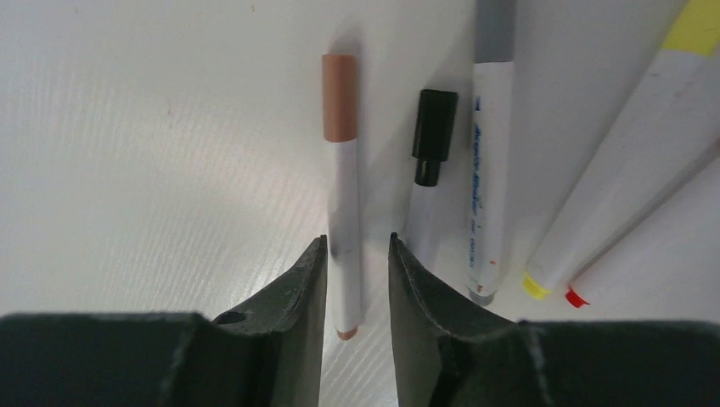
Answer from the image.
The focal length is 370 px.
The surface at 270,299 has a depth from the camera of 8.5 centimeters.
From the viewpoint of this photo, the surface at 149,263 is 19.2 centimeters away.
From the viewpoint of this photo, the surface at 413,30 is 12.5 centimeters away.
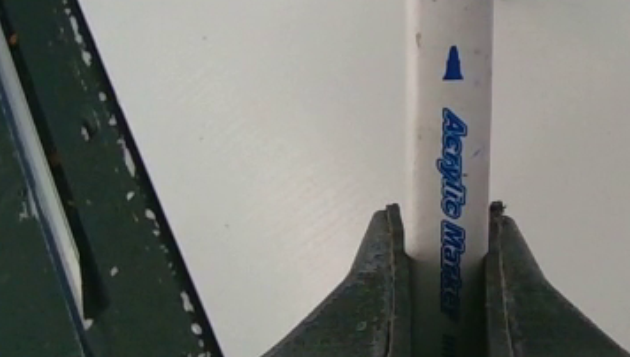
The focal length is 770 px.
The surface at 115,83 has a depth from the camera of 44.4 centimeters.
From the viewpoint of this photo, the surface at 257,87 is 39.3 centimeters away.
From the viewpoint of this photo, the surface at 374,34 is 36.4 centimeters away.
